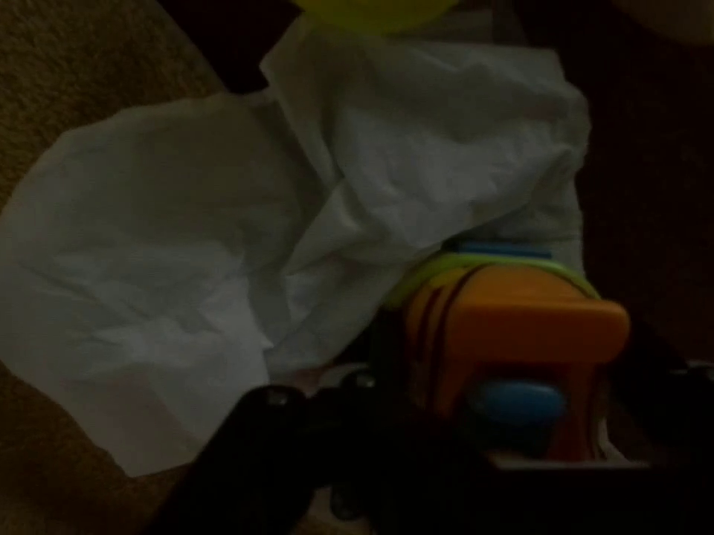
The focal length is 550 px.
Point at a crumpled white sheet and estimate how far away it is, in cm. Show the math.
Pixel: (174, 244)
Edge pixels: (0, 360), (566, 80)
Apparent size = √((566 − 0)² + (360 − 80)²) = 631 px
Physical size ≈ 16.4 cm
Depth = focal length × physical size / apparent size = 550 × 16.4 / 631 = 14.3 cm
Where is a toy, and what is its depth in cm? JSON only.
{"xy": [531, 331], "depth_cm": 13.3}
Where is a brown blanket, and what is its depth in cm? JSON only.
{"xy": [18, 88], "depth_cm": 15.0}
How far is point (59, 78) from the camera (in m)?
0.150
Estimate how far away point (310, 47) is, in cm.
14.2
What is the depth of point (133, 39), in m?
0.150
